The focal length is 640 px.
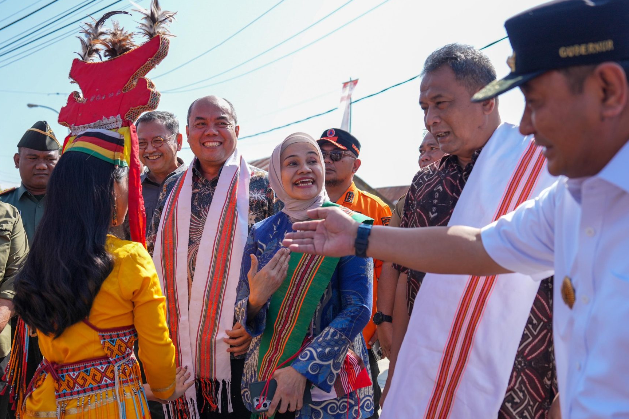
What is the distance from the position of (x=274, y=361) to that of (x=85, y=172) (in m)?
1.12

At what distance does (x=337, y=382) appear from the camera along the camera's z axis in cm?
268

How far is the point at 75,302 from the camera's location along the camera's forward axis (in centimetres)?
252

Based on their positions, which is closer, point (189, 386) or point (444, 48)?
point (444, 48)

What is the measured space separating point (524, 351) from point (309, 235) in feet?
3.24

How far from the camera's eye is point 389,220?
13.8 ft

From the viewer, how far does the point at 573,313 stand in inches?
55.9

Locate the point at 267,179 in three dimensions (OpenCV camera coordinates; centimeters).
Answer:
(-27, -17, 366)

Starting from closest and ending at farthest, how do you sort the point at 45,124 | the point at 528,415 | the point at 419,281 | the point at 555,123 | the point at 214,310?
1. the point at 555,123
2. the point at 528,415
3. the point at 419,281
4. the point at 214,310
5. the point at 45,124

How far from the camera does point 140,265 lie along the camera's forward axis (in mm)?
2688

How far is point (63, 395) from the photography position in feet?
8.41

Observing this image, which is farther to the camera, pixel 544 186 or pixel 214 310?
pixel 214 310

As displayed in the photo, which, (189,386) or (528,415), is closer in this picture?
(528,415)

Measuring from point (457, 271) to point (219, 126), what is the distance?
2.20 m

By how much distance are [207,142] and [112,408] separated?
1603 mm

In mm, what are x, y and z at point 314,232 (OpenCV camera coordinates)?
(-1, 72, 2047)

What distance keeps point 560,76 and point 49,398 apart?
89.2 inches

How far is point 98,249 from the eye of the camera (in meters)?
2.61

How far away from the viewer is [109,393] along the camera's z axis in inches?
103

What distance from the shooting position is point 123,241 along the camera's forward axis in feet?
9.06

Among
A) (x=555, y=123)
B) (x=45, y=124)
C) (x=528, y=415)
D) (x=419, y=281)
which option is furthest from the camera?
(x=45, y=124)

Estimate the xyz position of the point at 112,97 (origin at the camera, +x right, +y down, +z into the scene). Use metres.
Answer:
(-0.97, -0.54, 3.11)

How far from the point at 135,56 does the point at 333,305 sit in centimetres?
157
